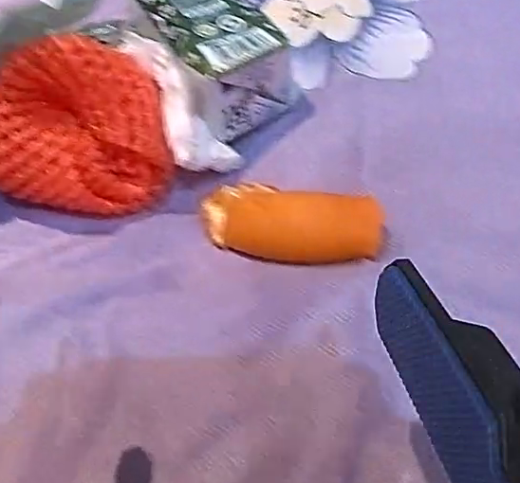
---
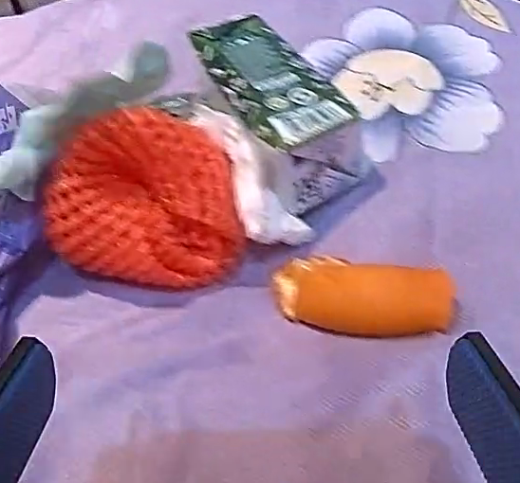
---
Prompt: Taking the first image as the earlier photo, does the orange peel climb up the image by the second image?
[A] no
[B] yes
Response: A

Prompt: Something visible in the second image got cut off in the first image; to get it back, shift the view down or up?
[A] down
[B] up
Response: B

